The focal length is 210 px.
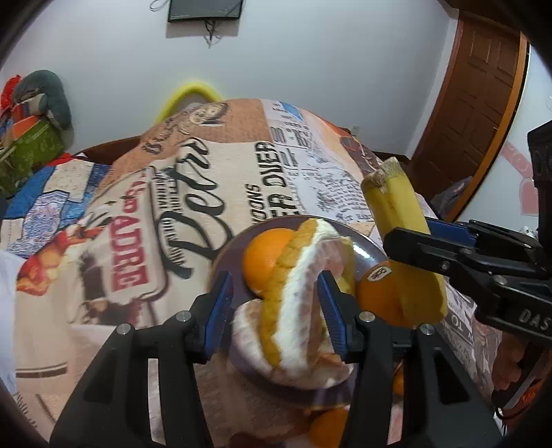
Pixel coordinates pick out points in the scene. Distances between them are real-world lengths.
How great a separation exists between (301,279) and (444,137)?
7.313 ft

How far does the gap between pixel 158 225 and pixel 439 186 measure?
7.388ft

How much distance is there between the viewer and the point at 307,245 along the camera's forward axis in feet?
0.451

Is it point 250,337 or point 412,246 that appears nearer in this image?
point 412,246

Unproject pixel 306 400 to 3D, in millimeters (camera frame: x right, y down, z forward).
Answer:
(20, 125, 109)

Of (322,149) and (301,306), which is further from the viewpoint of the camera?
(322,149)

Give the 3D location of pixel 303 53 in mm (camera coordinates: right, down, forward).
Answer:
(164, -1073, 1026)

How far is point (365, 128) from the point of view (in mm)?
1613

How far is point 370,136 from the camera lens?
1700 millimetres

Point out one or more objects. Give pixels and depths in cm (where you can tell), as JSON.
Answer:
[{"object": "wooden door", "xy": [476, 103]}, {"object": "dark plate", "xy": [366, 248], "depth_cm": 22.3}]

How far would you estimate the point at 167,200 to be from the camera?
0.807ft

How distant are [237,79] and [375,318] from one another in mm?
1371

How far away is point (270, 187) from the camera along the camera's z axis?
1.041 ft

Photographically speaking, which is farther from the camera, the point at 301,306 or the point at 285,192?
the point at 285,192

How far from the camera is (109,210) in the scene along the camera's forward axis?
0.233 metres

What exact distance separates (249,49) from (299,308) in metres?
1.353

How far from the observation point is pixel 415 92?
1.403 m

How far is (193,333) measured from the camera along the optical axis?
0.070 metres
